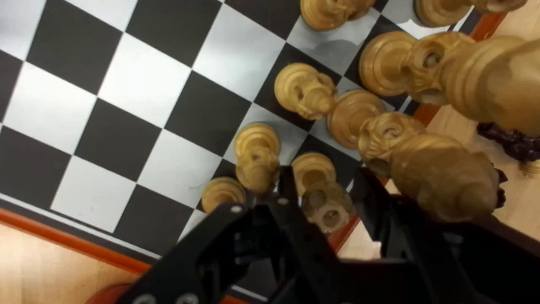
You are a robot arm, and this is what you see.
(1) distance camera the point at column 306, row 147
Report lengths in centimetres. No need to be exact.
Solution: Around 20 cm.
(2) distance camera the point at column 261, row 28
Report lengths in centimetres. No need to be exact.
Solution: Around 18 cm.
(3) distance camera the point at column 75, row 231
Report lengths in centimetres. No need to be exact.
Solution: Around 20 cm.
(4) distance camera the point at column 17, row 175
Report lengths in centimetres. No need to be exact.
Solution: Around 19 cm.
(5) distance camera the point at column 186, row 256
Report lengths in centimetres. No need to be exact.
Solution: Around 9 cm.
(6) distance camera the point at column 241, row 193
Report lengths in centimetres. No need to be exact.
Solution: Around 20 cm.
